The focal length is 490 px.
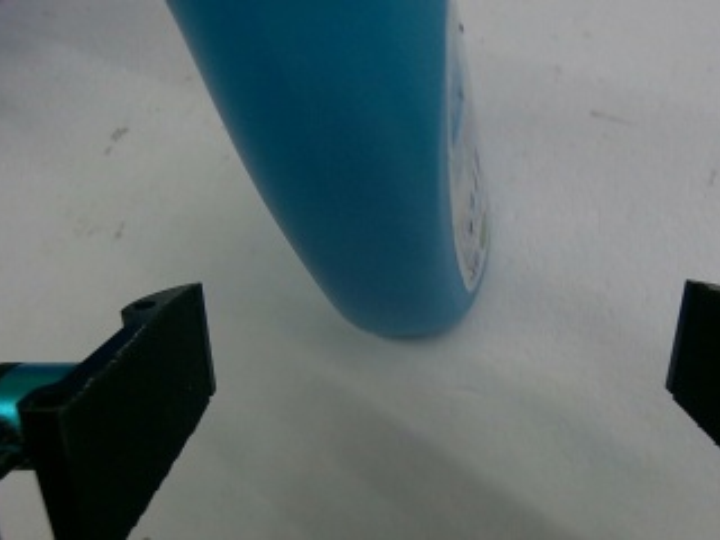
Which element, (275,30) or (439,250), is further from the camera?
(439,250)

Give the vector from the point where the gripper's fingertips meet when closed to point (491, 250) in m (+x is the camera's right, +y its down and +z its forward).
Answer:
(0.028, -0.013, 0.048)

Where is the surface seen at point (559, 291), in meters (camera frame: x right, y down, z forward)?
(0.061, 0.007, 0.147)

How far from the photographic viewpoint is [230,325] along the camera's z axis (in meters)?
0.171

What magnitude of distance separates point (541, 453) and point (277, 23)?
0.119 metres

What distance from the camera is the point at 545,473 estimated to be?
0.125 metres

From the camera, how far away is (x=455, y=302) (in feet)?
0.435

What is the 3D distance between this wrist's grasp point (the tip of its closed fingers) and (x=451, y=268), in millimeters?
11

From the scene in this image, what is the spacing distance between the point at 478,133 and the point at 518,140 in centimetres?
1.5

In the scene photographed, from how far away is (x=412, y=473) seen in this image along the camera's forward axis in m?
0.134

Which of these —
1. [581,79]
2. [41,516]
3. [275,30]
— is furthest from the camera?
[581,79]

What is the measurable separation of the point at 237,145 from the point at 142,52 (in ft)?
0.724

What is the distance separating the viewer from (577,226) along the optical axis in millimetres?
156

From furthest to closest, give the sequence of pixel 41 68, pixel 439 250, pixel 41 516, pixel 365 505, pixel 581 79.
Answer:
pixel 41 68, pixel 581 79, pixel 41 516, pixel 365 505, pixel 439 250

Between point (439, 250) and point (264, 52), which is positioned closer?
point (264, 52)

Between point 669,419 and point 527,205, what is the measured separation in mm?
77

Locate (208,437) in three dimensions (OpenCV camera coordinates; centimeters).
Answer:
(-4.7, 5.2, 15.4)

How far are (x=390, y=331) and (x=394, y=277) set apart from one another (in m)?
0.035

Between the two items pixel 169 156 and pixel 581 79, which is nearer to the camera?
pixel 581 79

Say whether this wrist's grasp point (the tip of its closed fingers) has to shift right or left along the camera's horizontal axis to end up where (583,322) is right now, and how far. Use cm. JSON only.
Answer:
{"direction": "right", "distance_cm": 5.1}

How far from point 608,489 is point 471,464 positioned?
3.5cm

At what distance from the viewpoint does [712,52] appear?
17.5 cm

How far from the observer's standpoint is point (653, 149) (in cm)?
16.2

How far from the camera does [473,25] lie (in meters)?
0.212

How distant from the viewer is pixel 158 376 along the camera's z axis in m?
0.081

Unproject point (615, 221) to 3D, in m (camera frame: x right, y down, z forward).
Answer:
(0.082, -0.016, 0.153)

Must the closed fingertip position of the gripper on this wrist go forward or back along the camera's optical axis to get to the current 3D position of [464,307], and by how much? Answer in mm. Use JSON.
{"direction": "forward", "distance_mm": 28}
